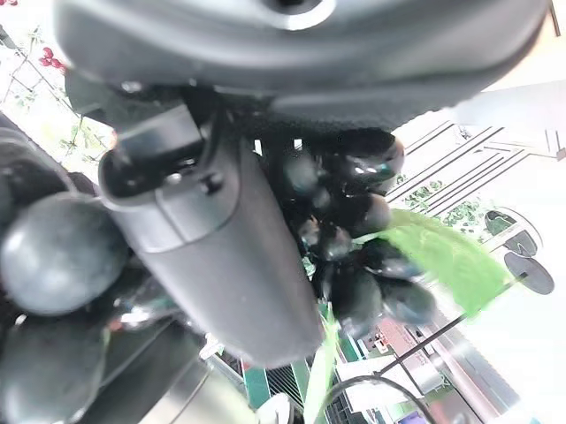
**How much distance separates the camera from the spot at pixel (397, 147)? Report lengths in cm.**
9.3 cm.

**camera to the spot at pixel (188, 246) distance pls
Report lengths in cm.**
6.1 cm.

**Is the spot at pixel (124, 38) less than 1.8 cm away from where the picture was taken? Return a boolean.**
False

**Work out how far the spot at pixel (456, 266) is from the spot at pixel (124, 38). Report lengths in cm.**
12.7 cm.

**camera to the spot at pixel (456, 266) distance pls
Report lengths in cm.**
10.8 cm.

**Tell me which of the spot at pixel (114, 359) and the spot at pixel (42, 304) sits nearer to the lens.**
The spot at pixel (42, 304).

**Camera-to-spot at pixel (53, 389) range? Report lengths in cm.**
6.6 cm.

